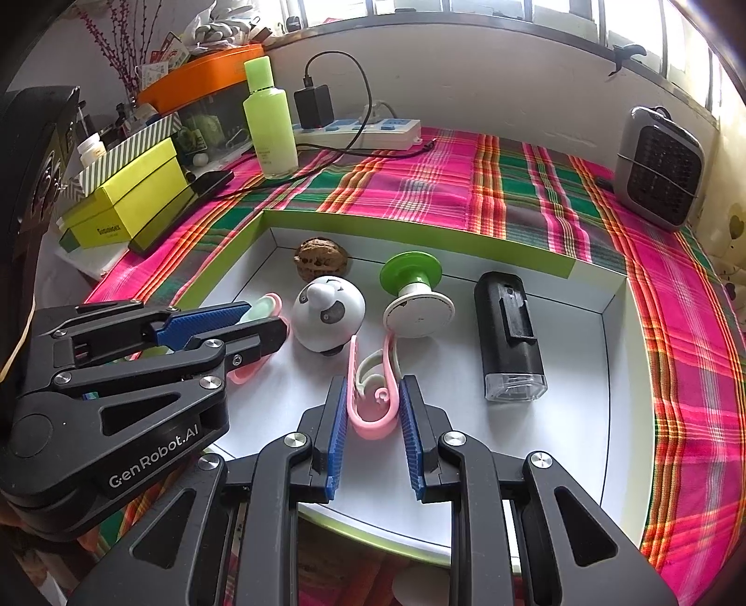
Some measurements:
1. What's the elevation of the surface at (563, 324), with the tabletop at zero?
0mm
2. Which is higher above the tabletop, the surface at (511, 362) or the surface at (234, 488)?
the surface at (234, 488)
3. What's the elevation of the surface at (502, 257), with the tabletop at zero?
24mm
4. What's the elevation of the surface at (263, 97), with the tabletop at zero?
102mm
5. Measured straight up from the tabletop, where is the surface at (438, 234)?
31mm
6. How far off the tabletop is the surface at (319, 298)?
23mm
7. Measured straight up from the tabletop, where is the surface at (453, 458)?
41mm
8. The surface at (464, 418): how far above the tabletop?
0mm
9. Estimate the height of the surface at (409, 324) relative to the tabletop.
15mm
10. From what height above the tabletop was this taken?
124mm
